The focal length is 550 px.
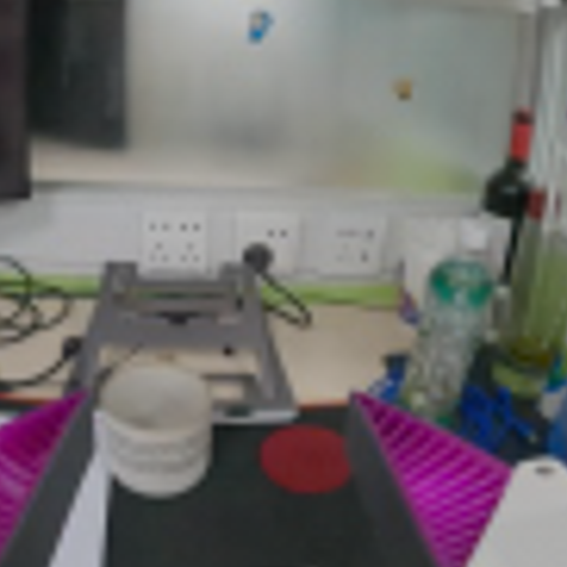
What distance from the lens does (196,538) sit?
0.39 metres

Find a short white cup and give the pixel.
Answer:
[152, 426]

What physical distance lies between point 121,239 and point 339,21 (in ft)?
1.26

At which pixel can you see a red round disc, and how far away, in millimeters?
(302,457), 482 millimeters

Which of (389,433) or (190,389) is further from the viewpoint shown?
(190,389)

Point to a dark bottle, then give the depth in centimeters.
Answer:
[514, 196], 64.1 centimeters

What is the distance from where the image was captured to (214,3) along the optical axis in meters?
0.57

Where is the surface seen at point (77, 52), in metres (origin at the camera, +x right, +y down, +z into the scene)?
(-0.244, -0.272, 0.577)

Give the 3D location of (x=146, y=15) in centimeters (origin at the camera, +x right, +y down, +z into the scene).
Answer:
(-15.7, -31.1, 57.0)

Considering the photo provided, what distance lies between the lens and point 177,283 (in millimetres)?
616

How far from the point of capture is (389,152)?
0.69 m

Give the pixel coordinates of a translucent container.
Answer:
(464, 320)

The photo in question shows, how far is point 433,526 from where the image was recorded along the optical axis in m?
0.10

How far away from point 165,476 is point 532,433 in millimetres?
358

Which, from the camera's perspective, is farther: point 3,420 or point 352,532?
point 3,420

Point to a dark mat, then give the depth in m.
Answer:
(214, 538), 0.394 m

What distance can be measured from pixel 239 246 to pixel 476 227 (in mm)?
332

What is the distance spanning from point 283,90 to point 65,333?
39.7 cm

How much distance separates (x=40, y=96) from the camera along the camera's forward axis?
595mm

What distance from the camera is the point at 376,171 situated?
705 mm

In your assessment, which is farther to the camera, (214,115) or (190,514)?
(214,115)

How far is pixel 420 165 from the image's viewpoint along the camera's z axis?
709mm
